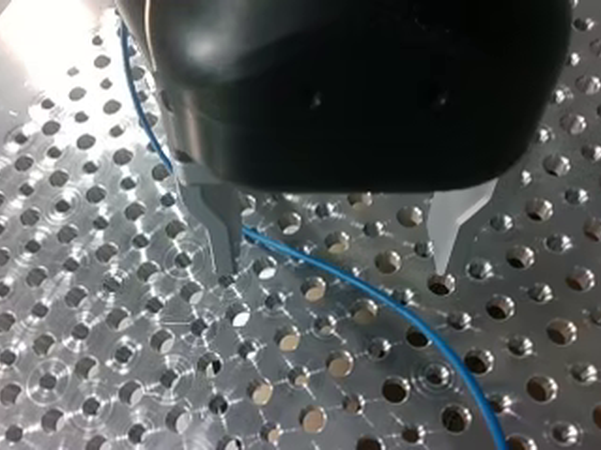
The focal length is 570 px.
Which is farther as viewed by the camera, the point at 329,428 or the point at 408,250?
the point at 408,250

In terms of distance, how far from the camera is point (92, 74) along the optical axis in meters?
0.263

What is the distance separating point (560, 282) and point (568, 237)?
17 mm

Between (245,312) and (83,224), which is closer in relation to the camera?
(245,312)

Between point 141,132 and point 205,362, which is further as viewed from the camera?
point 141,132

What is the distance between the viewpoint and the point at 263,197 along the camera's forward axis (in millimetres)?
217

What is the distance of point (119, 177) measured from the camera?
23.4cm

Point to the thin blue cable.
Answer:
(376, 289)

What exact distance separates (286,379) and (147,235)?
0.079 metres

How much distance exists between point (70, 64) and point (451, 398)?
22.0 cm

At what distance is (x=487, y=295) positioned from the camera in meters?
0.190

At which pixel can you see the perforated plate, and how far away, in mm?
[76, 357], 200 mm

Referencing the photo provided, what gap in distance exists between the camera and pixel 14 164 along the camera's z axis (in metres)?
0.245

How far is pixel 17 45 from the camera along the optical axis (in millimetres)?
278

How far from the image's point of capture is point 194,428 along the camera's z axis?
18.4cm

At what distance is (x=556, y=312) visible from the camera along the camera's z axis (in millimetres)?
185

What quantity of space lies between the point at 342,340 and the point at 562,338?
70mm

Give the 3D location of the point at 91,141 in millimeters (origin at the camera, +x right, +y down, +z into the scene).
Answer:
(-90, -36, 245)

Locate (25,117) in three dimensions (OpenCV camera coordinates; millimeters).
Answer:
(-123, -48, 256)
